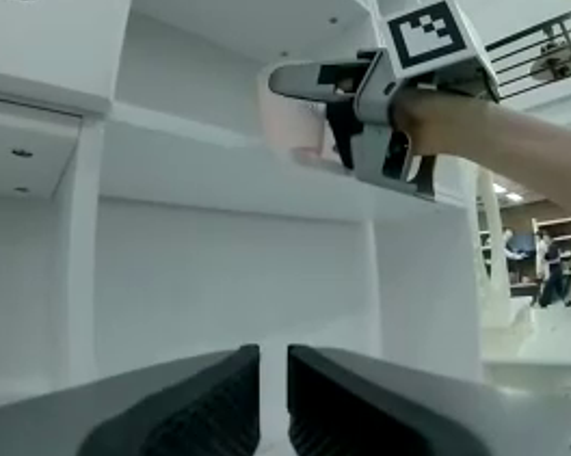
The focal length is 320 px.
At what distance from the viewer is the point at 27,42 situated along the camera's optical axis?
137 mm

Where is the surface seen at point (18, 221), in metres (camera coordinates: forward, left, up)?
(0.309, 0.305, 0.000)

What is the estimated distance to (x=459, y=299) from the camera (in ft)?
2.163

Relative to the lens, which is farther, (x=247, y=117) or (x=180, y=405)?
(x=247, y=117)

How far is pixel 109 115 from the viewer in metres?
0.182

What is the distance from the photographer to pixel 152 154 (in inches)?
10.01

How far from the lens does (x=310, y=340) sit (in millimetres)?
629

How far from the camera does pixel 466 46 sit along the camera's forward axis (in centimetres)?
20.1

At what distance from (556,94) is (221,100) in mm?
4551

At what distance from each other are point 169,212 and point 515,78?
206.81 inches

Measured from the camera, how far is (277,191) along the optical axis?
1.360ft

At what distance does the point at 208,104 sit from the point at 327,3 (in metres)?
0.263

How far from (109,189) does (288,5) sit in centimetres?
39.8

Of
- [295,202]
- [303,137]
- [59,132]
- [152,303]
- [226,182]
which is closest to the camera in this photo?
[59,132]

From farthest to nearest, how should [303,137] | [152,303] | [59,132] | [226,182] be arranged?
[152,303] → [226,182] → [303,137] → [59,132]

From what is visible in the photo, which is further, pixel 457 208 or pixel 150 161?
pixel 457 208

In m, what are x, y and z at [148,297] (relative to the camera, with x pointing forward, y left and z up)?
(0.424, 0.186, -0.098)

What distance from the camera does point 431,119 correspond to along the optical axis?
9.60 inches

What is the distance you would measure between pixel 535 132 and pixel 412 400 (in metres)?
0.231

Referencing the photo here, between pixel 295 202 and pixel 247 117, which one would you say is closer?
pixel 295 202

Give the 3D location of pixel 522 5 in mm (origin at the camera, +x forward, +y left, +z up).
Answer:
(3859, -3860, 3413)

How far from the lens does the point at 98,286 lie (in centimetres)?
38.1

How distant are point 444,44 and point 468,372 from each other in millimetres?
676
